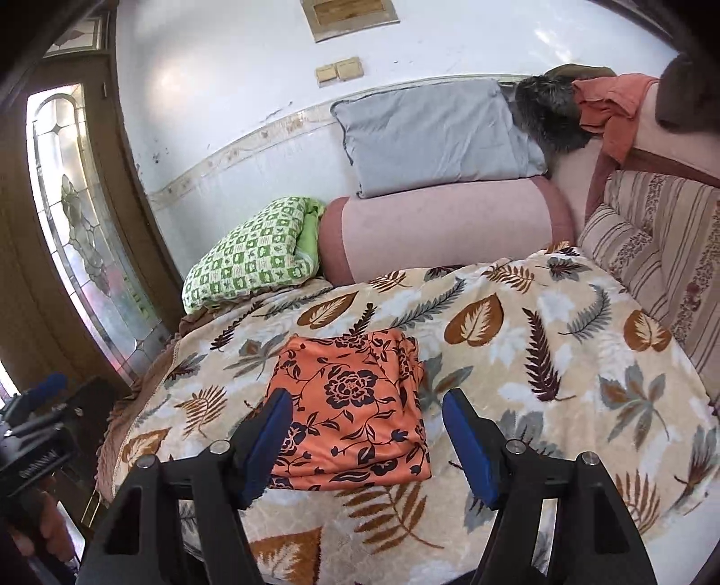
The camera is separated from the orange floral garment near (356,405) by 13.8 inches.
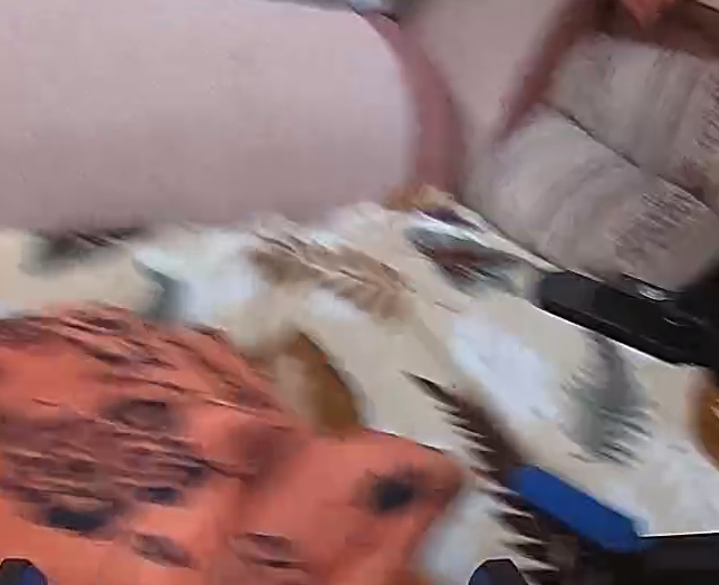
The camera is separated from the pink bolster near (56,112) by 19.9 inches.
